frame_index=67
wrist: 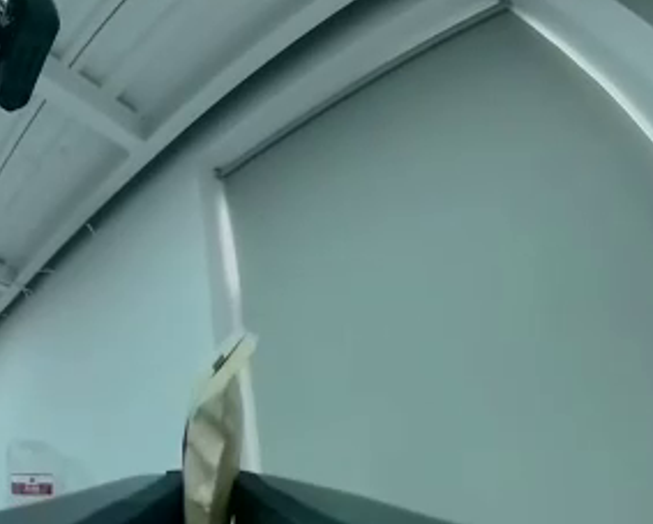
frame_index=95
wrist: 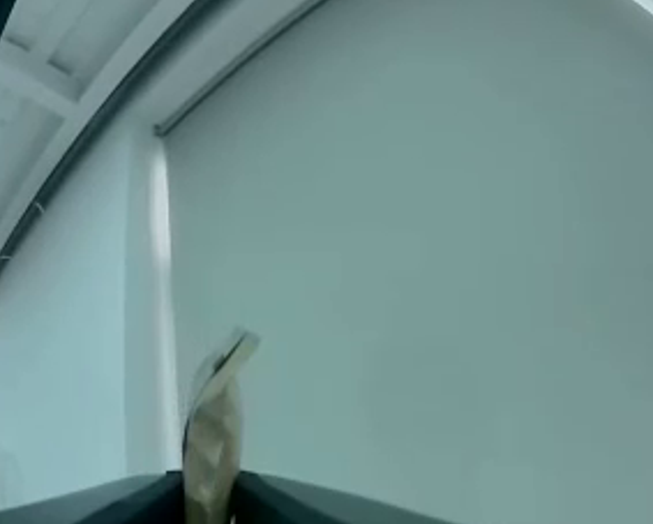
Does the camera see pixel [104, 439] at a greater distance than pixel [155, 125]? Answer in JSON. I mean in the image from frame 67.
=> {"answer": false}
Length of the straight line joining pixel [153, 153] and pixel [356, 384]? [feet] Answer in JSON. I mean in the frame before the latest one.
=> {"answer_ft": 4.7}
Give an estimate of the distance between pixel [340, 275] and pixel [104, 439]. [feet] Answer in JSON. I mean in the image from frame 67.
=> {"answer_ft": 3.8}
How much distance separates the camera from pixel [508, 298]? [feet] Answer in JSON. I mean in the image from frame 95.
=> {"answer_ft": 2.0}
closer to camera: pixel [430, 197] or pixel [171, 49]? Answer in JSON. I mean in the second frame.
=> {"answer": "pixel [430, 197]"}
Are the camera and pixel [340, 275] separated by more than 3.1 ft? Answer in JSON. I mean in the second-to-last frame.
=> {"answer": true}
